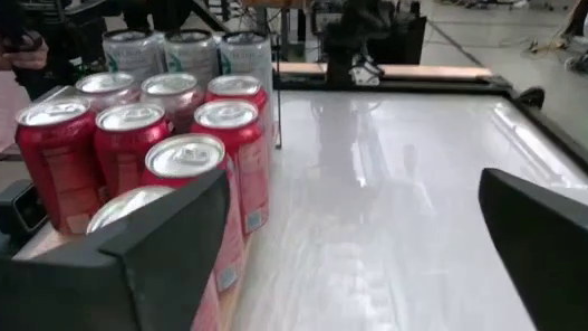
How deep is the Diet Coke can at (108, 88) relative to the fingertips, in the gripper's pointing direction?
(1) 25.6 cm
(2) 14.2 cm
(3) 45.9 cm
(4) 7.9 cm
1

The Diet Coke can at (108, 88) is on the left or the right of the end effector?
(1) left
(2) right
1

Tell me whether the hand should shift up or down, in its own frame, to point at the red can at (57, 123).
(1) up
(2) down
2

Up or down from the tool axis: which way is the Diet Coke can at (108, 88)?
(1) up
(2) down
2

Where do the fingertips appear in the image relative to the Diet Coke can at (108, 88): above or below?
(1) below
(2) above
1

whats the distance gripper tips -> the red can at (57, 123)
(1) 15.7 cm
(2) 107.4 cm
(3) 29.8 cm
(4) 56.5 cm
3

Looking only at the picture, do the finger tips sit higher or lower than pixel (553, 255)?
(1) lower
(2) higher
2

